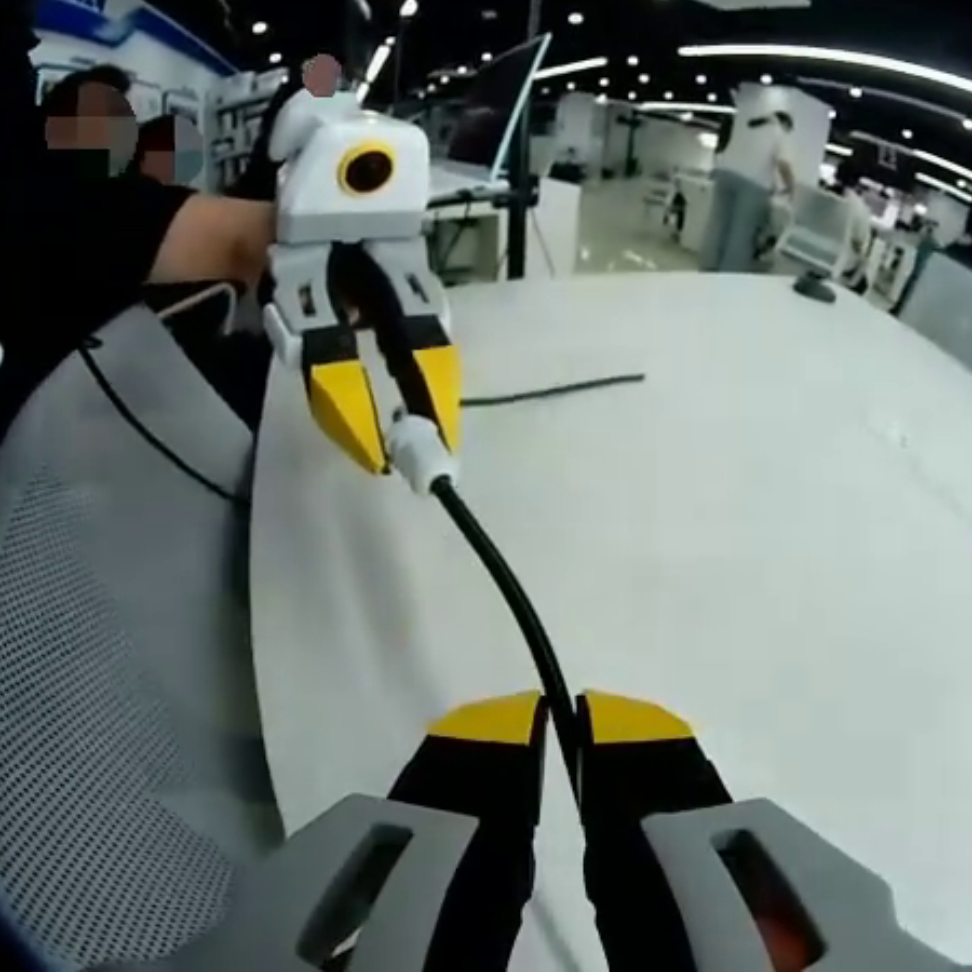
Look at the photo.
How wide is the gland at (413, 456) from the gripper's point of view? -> 21 millimeters
